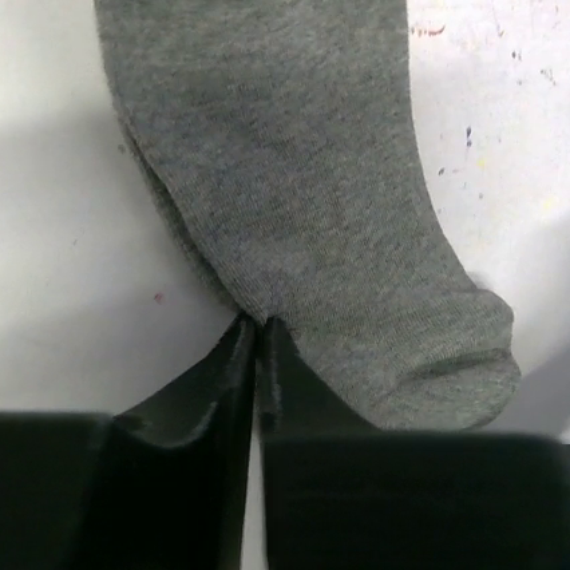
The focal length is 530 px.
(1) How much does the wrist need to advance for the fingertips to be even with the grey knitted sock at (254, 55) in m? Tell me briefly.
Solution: That'd be 0.045 m.
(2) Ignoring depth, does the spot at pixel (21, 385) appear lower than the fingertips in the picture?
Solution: Yes.
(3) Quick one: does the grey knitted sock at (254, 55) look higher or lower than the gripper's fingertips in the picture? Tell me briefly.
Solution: In the picture, the grey knitted sock at (254, 55) appears higher than the gripper's fingertips.
